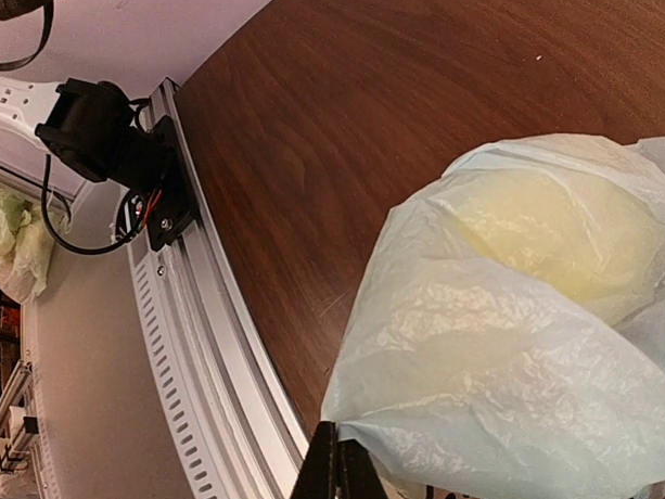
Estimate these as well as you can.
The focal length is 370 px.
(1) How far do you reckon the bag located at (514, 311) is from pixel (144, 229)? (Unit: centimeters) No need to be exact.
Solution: Somewhere around 39 cm.
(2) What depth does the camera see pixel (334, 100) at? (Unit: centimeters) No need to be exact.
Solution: The camera is 30 cm from pixel (334, 100).
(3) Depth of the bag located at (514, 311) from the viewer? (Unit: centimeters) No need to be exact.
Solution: Depth: 7 cm.
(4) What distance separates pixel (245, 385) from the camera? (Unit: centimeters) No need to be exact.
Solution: Approximately 25 cm.
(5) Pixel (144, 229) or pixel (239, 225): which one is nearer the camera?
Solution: Should be pixel (239, 225).
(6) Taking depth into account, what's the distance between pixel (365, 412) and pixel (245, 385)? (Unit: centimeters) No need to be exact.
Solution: That's roughly 19 cm.
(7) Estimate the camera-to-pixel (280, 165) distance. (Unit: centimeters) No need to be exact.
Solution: The depth is 30 cm.
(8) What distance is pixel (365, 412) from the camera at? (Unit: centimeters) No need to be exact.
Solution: Somewhere near 8 cm.
